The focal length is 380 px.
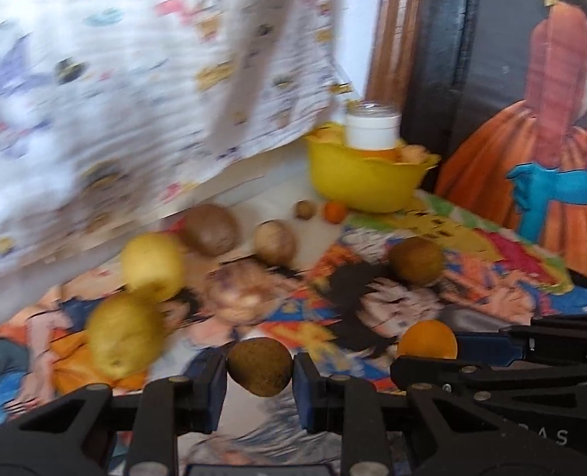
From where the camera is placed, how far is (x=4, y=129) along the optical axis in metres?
0.148

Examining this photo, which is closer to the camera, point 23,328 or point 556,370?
point 556,370

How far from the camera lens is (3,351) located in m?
0.201

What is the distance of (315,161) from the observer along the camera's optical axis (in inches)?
21.65

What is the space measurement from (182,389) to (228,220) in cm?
28.9

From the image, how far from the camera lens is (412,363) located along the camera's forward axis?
0.562 ft

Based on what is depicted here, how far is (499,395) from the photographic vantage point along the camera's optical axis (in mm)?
115

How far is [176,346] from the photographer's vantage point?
262 millimetres

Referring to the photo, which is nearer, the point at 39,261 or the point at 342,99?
the point at 39,261

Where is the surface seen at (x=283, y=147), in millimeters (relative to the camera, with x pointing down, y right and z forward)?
(-145, -14, 595)

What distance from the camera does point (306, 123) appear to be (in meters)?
0.531

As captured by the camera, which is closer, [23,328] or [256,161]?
[23,328]

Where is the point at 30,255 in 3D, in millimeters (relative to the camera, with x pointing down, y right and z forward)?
(8, -166, 196)

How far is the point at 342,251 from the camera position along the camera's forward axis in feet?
1.455

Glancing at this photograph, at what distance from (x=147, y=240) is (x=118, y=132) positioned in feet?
0.332

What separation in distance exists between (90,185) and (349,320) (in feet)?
0.794

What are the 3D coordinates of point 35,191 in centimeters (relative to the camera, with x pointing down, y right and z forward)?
(-3.0, -14.4, 17.5)

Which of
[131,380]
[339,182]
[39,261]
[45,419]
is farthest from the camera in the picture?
[339,182]

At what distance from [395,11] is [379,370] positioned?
0.611 meters

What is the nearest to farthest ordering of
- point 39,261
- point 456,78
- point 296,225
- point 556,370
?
point 556,370, point 39,261, point 296,225, point 456,78

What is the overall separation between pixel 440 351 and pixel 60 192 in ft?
0.760

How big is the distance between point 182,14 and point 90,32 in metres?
0.076

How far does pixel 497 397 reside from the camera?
11.3cm
